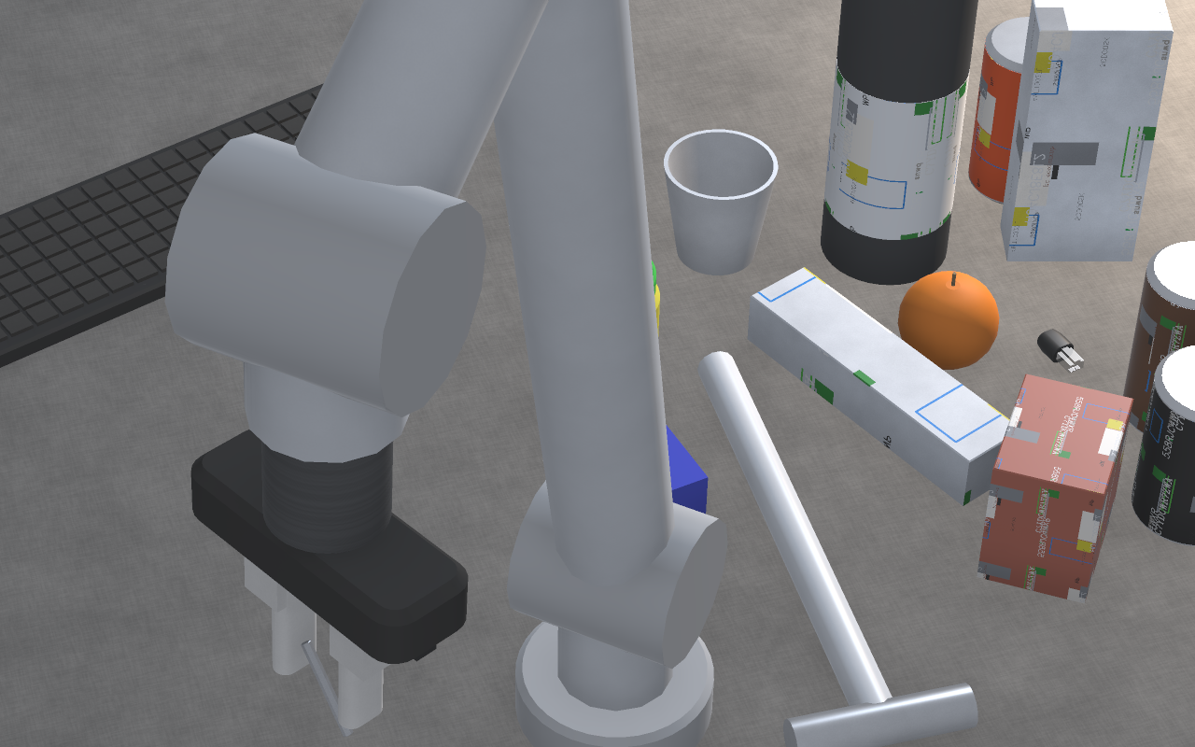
What's the depth to the cup at x=718, y=198?
Answer: 199 cm
What's the depth to the hammer at x=824, y=597?
Answer: 179 cm
What's the depth to the box at x=1084, y=129?
Answer: 199 cm
What's the depth to the plug at x=1060, y=350?
Answer: 198 cm
What's the depth to the spot at x=780, y=529?
Answer: 184 cm
What's the depth to the spot at x=56, y=542?
Answer: 185 cm
